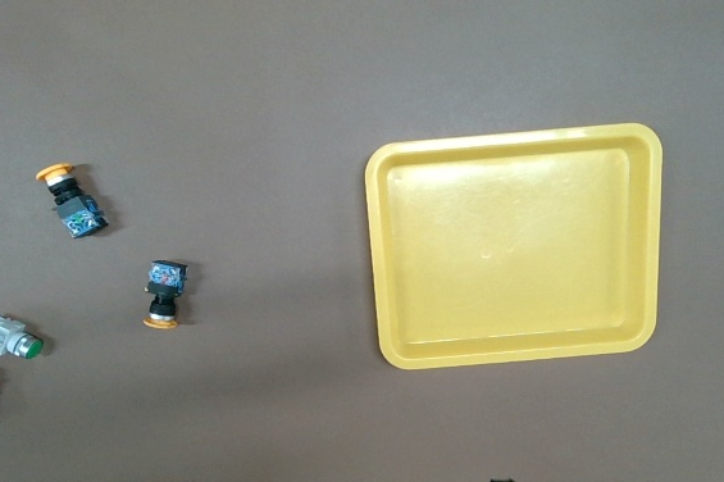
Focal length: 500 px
How far is it from the yellow tray located at <514, 244> over to the green-faced switch located at <4, 337> (mm)? Answer in a sentence. -> I get 624 millimeters.
Ignore everything else; how wide is the yellow tray located at <514, 244> (mm)? Tell me briefly. -> Close to 333 millimeters.
